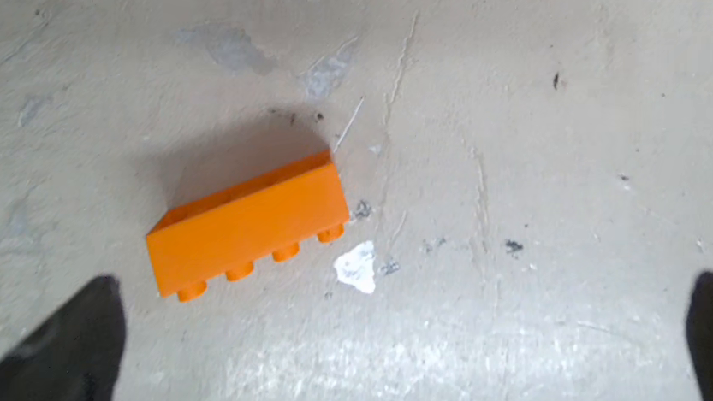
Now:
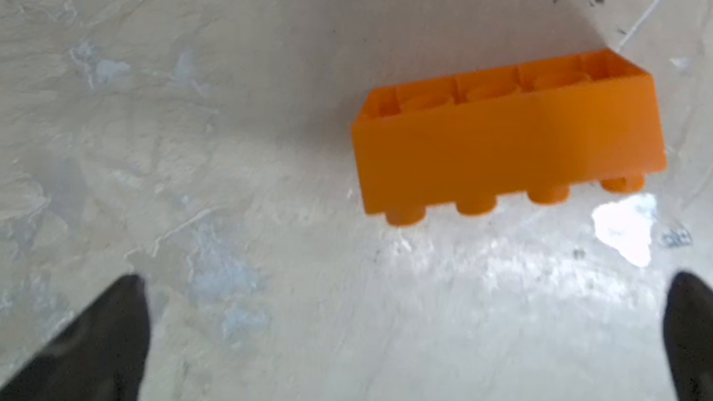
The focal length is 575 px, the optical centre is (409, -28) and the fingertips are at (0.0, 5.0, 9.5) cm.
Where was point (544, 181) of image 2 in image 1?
[282, 243]
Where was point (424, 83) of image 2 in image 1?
[207, 197]
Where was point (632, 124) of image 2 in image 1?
[329, 193]
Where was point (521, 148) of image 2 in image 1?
[265, 224]
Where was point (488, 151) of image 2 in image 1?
[243, 232]
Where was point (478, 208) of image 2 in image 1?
[240, 273]
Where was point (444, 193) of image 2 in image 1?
[216, 267]
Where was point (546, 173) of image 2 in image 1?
[282, 237]
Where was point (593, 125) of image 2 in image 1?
[308, 199]
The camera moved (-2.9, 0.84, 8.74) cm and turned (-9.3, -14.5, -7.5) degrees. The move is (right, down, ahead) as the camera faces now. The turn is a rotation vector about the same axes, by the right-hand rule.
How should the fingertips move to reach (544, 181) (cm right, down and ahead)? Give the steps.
Same point in image 1: (282, 243)
Lens distortion: small
Corrected for the turn = (282, 243) rotated by (9.3, 14.5, 7.5) degrees = (407, 122)
Shift in x = 407 - 544 = -137 px
Pixels from centre = 407 - 409 = -2 px
Depth = (focal length * move right - pixels from centre * move ahead) / shift = (575 * (-2.9) - (-2) * 8.74) / (-137) = (-1667.5 - (-17.48)) / (-137) = -1650.02 / (-137) = 12.0 cm
Right of the camera ≈ 2.8 cm
Down from the camera ≈ 4.1 cm
From the fingertips = (right, down, depth) - fingertips = (2.8, 4.1, 12.0) - (0.0, 5.0, 9.5) = (2.8, -0.9, 2.5) cm
Between the fingers? no
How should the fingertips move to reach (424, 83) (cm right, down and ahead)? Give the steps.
Same point in image 1: (207, 197)
Lens distortion: small
Corrected for the turn = (207, 197) rotated by (9.3, 14.5, 7.5) degrees = (346, 69)
Shift in x = 346 - 424 = -78 px
Pixels from centre = 346 - 409 = -63 px
Depth = (focal length * move right - pixels from centre * move ahead) / shift = (575 * (-2.9) - (-63) * 8.74) / (-78) = (-1667.5 - (-550.62)) / (-78) = -1116.88 / (-78) = 14.3 cm
Right of the camera ≈ 0.4 cm
Down from the camera ≈ 2.6 cm
From the fingertips = (right, down, depth) - fingertips = (0.4, 2.6, 14.3) - (0.0, 5.0, 9.5) = (0.4, -2.4, 4.8) cm
Between the fingers? no
